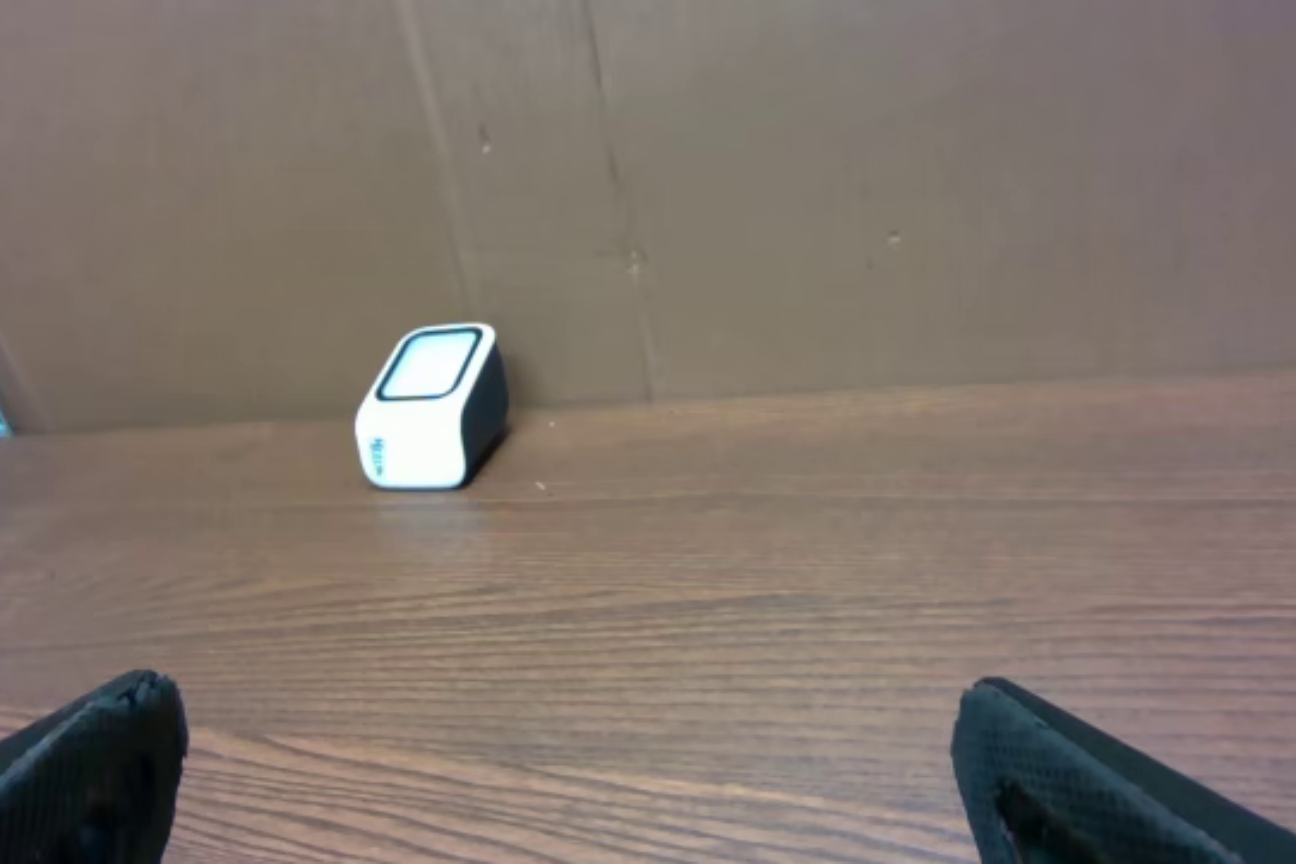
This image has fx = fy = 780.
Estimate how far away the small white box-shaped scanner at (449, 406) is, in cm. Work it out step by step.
Actual size ~ 11.3 cm
Endpoints: (361, 406), (507, 406)
Size in the image = 507 - 361 = 146 px
Distance from the camera = focal length * actual size / size in the image = 780 * 11.3 / 146 = 60.4 cm
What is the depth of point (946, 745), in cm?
30.1
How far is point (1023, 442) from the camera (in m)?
0.491
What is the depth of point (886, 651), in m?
0.352
